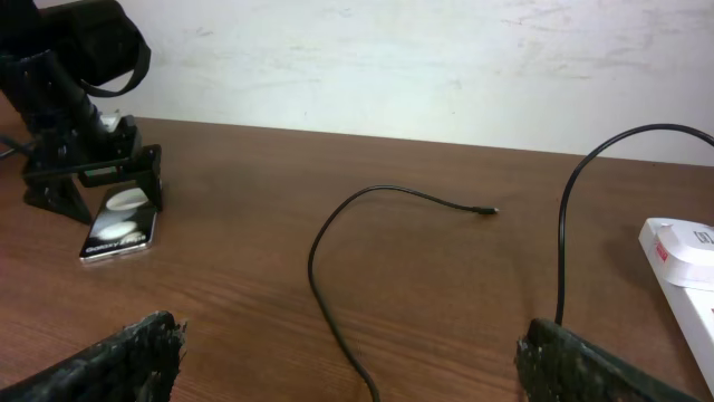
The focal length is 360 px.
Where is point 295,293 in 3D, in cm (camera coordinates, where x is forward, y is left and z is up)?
(33.2, 5.4, -8.5)

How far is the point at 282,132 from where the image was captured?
0.690 meters

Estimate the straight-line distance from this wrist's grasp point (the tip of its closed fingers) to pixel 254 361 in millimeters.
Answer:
213

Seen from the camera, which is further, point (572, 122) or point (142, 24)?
point (142, 24)

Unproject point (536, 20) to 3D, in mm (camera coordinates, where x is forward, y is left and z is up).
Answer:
(486, -247, 243)

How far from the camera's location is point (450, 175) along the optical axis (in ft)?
1.674

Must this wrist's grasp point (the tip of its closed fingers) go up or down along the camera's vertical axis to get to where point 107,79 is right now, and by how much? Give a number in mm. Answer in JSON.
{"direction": "up", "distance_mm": 154}

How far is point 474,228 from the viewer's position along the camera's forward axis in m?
0.404

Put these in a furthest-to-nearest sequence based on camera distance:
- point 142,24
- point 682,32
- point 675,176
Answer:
point 142,24 → point 675,176 → point 682,32

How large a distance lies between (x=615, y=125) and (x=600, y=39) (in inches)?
4.88

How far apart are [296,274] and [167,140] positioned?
48.2 centimetres

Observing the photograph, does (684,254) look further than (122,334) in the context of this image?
Yes

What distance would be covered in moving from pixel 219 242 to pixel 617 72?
0.558m

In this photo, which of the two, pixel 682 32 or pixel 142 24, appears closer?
pixel 682 32

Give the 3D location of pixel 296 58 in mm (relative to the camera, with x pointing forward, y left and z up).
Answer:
(625, 100, 245)

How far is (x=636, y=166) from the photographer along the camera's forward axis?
0.508 meters

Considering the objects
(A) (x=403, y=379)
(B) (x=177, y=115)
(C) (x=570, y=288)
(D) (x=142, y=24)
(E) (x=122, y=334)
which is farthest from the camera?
(B) (x=177, y=115)

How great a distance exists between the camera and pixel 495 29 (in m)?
0.506

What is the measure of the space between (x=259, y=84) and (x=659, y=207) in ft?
2.081

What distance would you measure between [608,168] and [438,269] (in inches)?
13.53

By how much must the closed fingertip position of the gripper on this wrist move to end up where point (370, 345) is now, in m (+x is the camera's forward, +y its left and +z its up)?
(0.186, -0.014, -0.078)

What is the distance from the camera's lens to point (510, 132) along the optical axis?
569mm

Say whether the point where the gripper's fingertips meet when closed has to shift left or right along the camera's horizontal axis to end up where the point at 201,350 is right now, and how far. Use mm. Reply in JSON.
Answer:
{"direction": "left", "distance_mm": 120}

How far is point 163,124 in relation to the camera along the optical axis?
762 millimetres

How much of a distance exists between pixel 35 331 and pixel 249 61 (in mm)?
512

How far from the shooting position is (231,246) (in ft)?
1.302

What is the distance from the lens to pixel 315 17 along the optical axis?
0.580 metres
